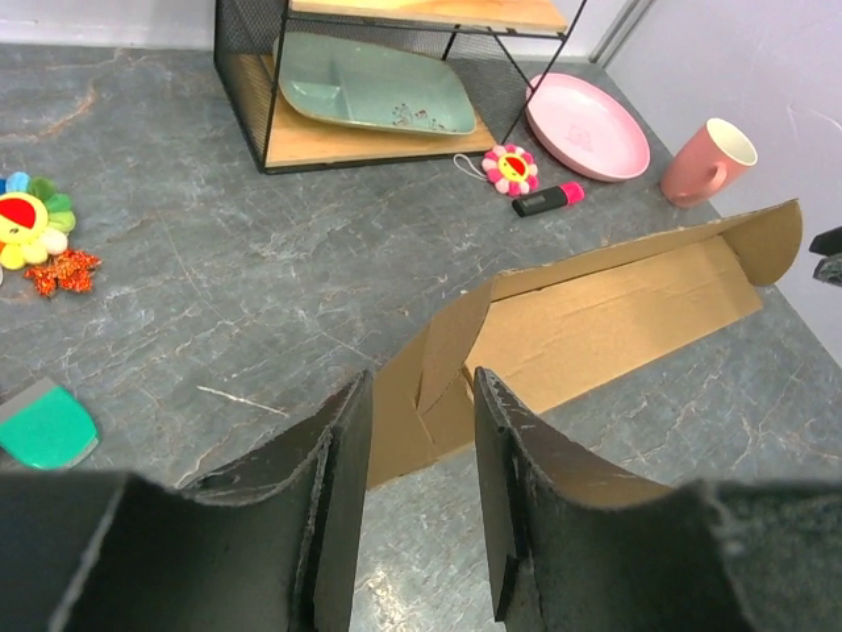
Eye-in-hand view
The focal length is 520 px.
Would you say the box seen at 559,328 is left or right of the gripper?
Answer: Right.
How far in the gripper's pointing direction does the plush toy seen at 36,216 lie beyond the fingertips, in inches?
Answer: Roughly 8.2 inches.
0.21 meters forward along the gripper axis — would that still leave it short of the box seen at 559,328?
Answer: No.
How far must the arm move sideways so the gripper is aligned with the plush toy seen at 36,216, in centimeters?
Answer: 28.0 centimeters to the left.
